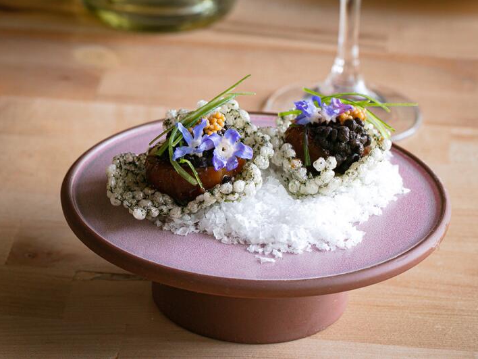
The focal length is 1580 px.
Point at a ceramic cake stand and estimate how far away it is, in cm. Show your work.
Location: (235, 272)
Opposite edges: (80, 239), (423, 258)
Size in the image = sqrt((423 - 80)^2 + (258 - 239)^2) = 344 px
Physical size ≈ 13.5 cm
Depth = focal length * physical size / size in the image = 1580 * 13.5 / 344 = 62.0 cm
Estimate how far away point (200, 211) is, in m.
0.632
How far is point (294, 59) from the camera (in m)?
0.888
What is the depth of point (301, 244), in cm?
61.7
